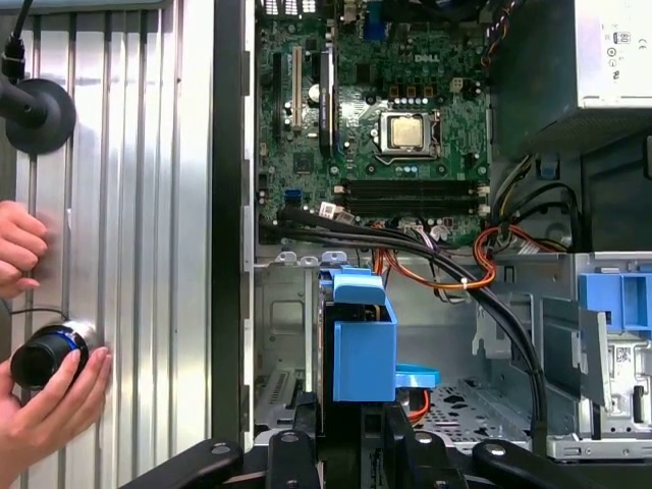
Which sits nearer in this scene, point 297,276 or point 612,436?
point 612,436

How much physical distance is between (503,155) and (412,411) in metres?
0.28

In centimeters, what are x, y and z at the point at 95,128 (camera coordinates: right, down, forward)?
(-25.6, -13.3, 44.1)

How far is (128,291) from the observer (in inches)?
17.14

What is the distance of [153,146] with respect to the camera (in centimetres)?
44.1

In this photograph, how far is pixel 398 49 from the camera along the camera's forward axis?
0.43 metres

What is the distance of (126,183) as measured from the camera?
1.442 feet

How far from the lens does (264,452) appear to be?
0.361 feet

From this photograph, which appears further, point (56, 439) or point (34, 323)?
point (34, 323)

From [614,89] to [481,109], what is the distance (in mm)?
152

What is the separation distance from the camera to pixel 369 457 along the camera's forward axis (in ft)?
0.43

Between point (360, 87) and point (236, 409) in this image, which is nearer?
point (236, 409)

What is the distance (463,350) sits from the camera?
1.430ft

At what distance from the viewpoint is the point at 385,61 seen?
0.43 m

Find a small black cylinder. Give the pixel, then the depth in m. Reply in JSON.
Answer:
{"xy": [45, 356], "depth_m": 0.386}

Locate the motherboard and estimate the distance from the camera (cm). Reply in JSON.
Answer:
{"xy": [392, 122], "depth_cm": 42.2}

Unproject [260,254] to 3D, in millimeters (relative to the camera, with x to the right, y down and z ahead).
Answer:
(-70, 5, 429)

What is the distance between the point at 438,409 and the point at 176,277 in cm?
29.7

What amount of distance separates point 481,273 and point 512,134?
141 millimetres
